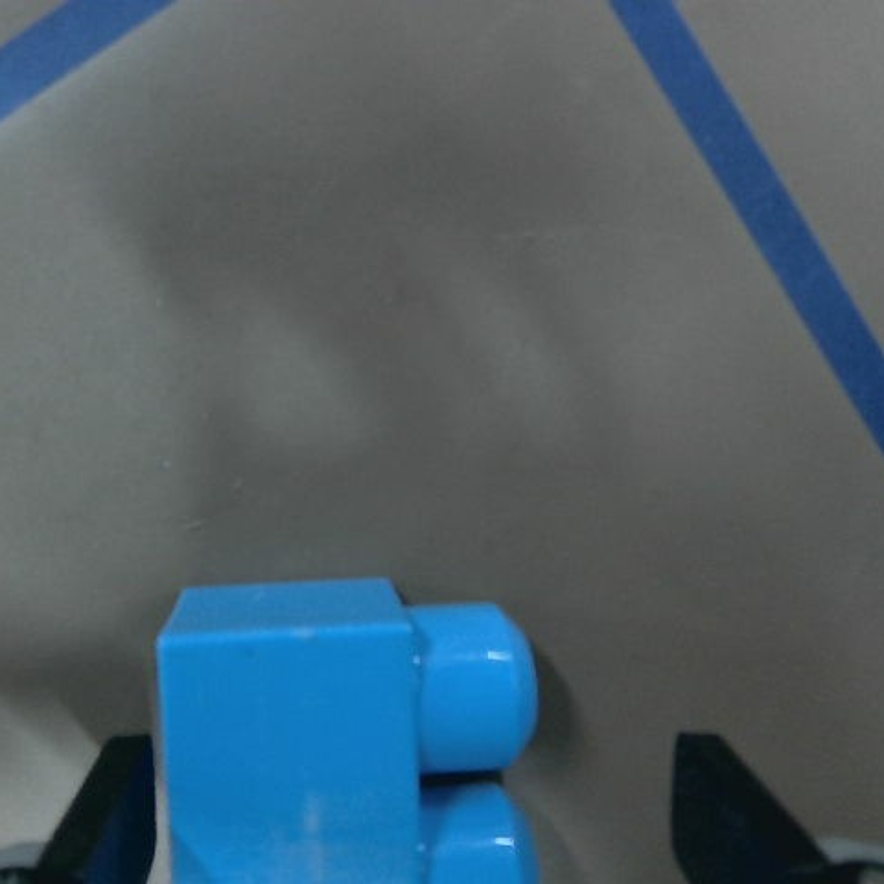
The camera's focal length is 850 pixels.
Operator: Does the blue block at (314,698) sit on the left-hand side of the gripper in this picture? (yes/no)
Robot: yes
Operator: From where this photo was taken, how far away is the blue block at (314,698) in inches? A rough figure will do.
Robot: 5 inches
